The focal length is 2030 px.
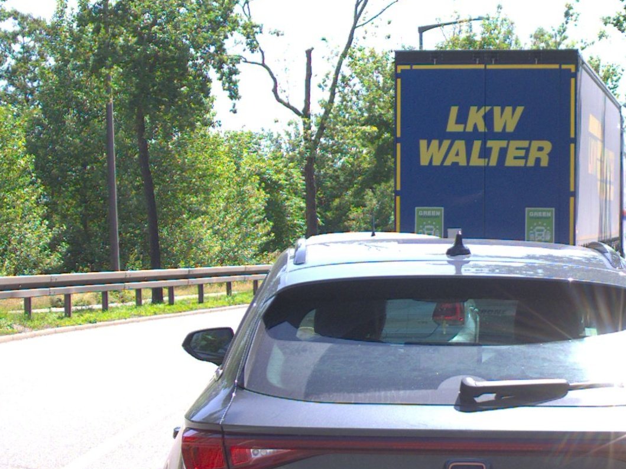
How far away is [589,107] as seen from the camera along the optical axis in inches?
1097

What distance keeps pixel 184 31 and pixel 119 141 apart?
48.3 feet

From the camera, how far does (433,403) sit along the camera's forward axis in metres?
4.99

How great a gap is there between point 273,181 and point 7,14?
1014 centimetres

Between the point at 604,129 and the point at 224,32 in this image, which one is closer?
the point at 604,129

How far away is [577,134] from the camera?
2786 cm

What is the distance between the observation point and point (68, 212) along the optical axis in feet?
175

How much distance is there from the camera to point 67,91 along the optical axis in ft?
177

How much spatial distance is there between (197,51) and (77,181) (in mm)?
14696

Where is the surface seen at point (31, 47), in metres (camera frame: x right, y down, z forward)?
(-9.06, -5.97, 65.48)

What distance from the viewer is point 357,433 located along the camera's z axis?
4.95 metres

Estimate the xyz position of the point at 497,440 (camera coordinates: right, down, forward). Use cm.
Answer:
(44, 49, 486)

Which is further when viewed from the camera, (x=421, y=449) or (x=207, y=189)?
(x=207, y=189)

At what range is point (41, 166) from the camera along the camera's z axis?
4843cm

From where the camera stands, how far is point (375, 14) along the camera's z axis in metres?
50.9

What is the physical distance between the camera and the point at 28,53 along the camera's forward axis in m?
65.9

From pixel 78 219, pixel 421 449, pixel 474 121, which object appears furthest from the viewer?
pixel 78 219

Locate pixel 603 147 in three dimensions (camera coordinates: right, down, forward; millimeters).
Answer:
(4237, -1251, 29418)

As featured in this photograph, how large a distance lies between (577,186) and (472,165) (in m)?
1.50

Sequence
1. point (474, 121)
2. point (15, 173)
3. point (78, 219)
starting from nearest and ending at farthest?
point (474, 121) → point (15, 173) → point (78, 219)

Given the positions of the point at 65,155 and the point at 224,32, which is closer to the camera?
the point at 224,32

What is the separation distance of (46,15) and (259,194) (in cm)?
1011

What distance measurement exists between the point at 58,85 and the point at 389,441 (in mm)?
60732
